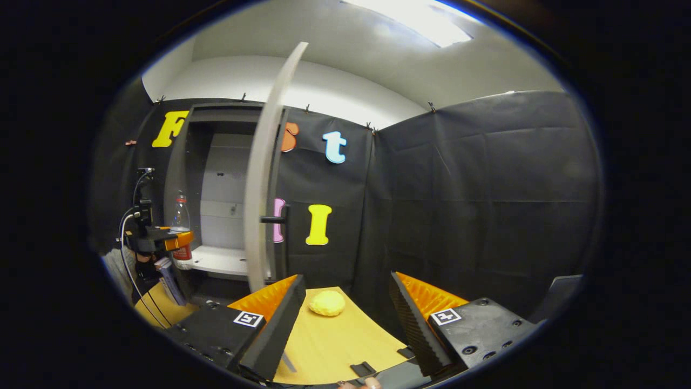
(1) Camera-to-spot at pixel (445,219) range? Roughly is fine.
Solution: 0.74 meters.
(2) Guess how far the spot at pixel (467,154) is from the lens. Roughly is fine.
Solution: 0.66 meters.
(3) What's the camera depth reading for the spot at pixel (365,212)? Roughly is fine.
Solution: 1.24 meters.
(4) whats closer to the camera the spot at pixel (286,186) or the spot at pixel (423,108)
Solution: The spot at pixel (286,186).
(5) between the spot at pixel (234,134) and the spot at pixel (231,90) which is further from camera
Solution: The spot at pixel (231,90).
(6) What distance separates the spot at pixel (423,108) from the spot at pixel (467,154)? Roughly is fine.
Solution: 2.15 meters.
